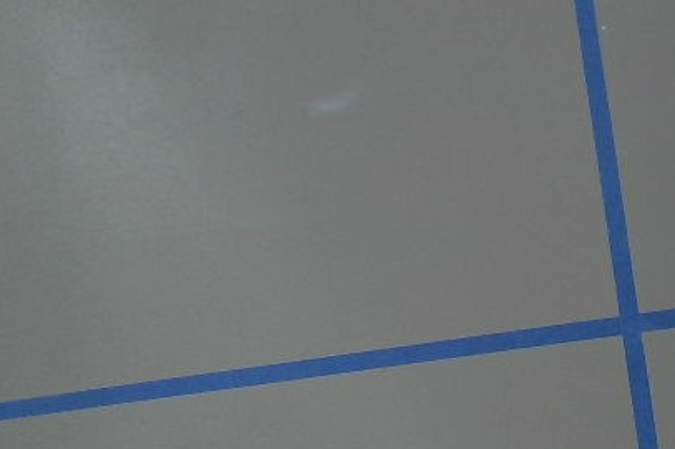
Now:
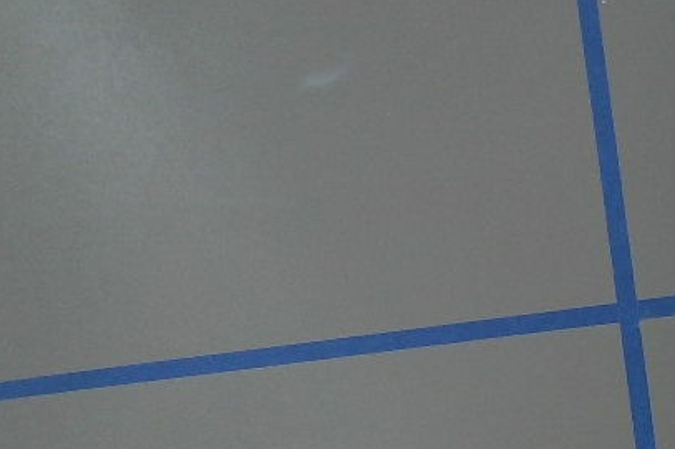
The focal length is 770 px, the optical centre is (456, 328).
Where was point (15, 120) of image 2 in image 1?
[34, 144]
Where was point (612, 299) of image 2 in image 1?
[615, 312]
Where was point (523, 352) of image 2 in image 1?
[529, 364]
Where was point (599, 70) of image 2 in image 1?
[599, 93]
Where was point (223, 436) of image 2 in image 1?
out of view
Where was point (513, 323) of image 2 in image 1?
[519, 337]
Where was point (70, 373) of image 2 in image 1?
[87, 390]
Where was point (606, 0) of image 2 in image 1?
[604, 27]
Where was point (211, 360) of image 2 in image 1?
[225, 375]
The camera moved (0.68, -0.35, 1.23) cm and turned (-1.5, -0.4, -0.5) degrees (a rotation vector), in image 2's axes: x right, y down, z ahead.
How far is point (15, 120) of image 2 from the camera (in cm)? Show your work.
Match in image 1: (34, 144)
Lens distortion: small
Without the rotation = (34, 144) rotated by (1.5, 0.4, 0.5) degrees = (40, 120)
Shift in x = 40 - 15 = 25 px
Pixels from centre = 40 - 456 = -416 px
Depth = (focal length × move right - pixels from centre × move ahead) / shift = (770 × 0.68 - (-416) × 1.23) / 25 = (523.6 - (-511.68)) / 25 = 1035.28 / 25 = 41.4 cm
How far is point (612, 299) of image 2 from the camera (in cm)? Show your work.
Match in image 1: (615, 312)
Lens distortion: small
Without the rotation = (615, 312) rotated by (1.5, 0.4, 0.5) degrees = (621, 293)
Shift in x = 621 - 612 = 9 px, too small to triangulate
Depth by eye ≈ 39.6 cm
